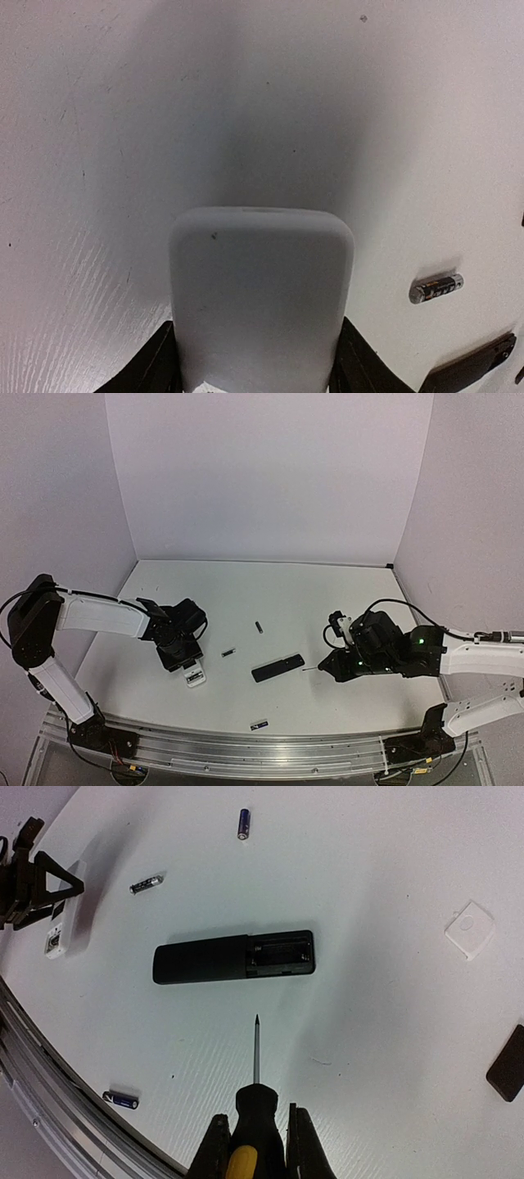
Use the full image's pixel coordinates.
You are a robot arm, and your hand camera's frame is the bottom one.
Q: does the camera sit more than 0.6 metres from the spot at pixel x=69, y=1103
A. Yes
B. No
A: B
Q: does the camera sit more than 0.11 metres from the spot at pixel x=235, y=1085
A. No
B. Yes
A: B
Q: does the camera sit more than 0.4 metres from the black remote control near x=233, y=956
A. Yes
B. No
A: B
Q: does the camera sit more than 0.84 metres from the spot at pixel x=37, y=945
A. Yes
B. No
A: B
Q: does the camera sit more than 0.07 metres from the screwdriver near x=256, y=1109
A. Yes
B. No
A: A
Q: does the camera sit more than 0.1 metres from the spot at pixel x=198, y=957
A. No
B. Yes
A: B
